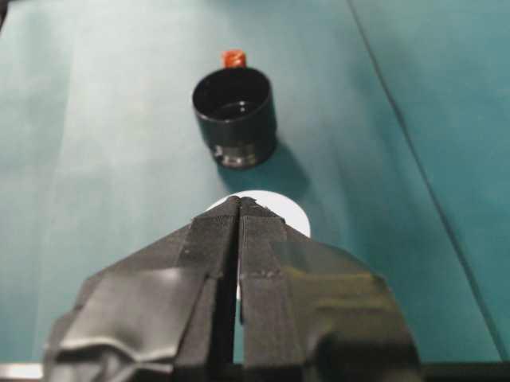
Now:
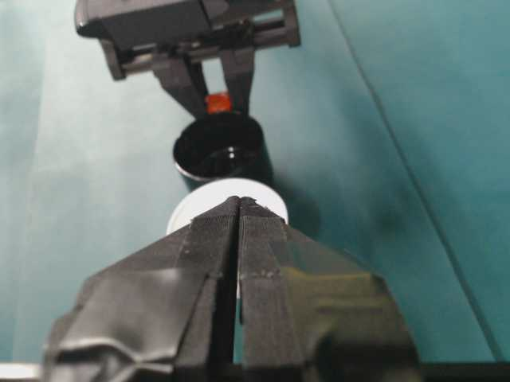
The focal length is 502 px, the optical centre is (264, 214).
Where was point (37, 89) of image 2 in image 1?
[64, 92]
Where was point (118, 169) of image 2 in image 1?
[141, 174]
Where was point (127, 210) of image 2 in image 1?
[149, 215]
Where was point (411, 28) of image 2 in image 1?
[437, 46]
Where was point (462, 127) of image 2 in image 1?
[486, 147]
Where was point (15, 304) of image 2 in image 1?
[36, 304]
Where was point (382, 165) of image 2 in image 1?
[404, 182]
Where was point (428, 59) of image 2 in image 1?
[453, 77]
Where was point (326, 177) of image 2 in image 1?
[348, 191]
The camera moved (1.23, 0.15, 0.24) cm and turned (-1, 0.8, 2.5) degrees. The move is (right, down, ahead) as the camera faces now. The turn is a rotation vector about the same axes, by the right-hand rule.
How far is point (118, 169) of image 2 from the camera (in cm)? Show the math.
In image 1: (141, 174)
Lens distortion: small
Without the rotation = (141, 174) rotated by (1, -0.8, -2.5) degrees = (132, 171)
Disparity in x = 132 - 118 = 14 px
Pixels from centre = 132 - 264 = -132 px
Depth = (focal length * move right - pixels from centre * move ahead) / disparity = (502 * 1.23 - (-132) * 0.24) / 14 = (617.46 - (-31.68)) / 14 = 649.14 / 14 = 46.4 cm
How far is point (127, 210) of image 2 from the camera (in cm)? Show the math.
In image 1: (149, 215)
Lens distortion: small
Without the rotation = (149, 215) rotated by (1, -0.8, -2.5) degrees = (142, 211)
Disparity in x = 142 - 127 = 15 px
Pixels from centre = 142 - 264 = -122 px
Depth = (focal length * move right - pixels from centre * move ahead) / disparity = (502 * 1.23 - (-122) * 0.24) / 15 = (617.46 - (-29.28)) / 15 = 646.74 / 15 = 43.1 cm
